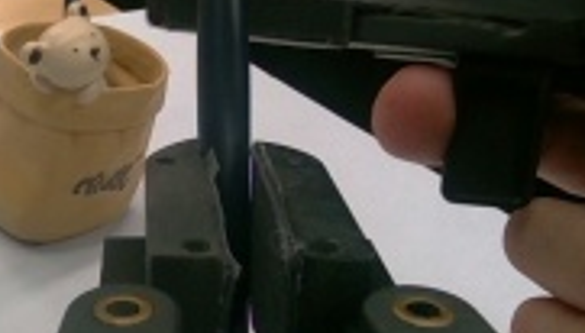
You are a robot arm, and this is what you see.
Out of the small bear at (66, 63) and pixel (211, 72), which one is the farther away?
Answer: the small bear at (66, 63)
Pixel (289, 121) is how far from the camera?
Answer: around 48.2cm
What is the distance between the camera and pixel (350, 247)?
Answer: around 8.1cm
Is pixel (127, 108) more distant from the camera than 21cm? Reply YES or NO.
Answer: YES
how far apart the small bear at (66, 63) and pixel (211, 72)
Answer: around 17.4cm
How far is pixel (105, 324) away from pixel (134, 53)?
Answer: around 26.9cm
How distant is pixel (350, 247) from pixel (127, 108)?
Answer: around 21.6cm
